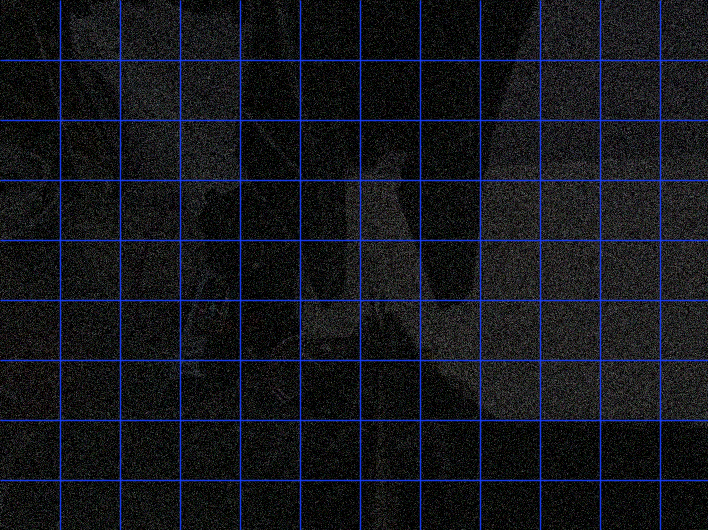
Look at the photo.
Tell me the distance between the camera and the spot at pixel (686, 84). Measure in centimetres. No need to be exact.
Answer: Approximately 70 cm
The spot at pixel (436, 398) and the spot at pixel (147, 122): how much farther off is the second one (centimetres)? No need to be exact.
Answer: Approximately 36 cm
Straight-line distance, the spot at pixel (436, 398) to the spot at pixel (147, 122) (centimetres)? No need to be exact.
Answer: Approximately 43 cm
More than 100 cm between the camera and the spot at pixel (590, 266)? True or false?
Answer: False
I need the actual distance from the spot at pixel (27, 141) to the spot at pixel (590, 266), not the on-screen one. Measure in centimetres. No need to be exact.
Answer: Approximately 79 cm
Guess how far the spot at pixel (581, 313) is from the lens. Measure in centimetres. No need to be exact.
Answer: Approximately 50 cm
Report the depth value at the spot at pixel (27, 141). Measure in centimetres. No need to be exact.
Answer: Approximately 74 cm
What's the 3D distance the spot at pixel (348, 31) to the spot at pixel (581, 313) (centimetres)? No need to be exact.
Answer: Approximately 43 cm
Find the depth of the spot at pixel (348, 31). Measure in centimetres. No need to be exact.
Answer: Approximately 17 cm
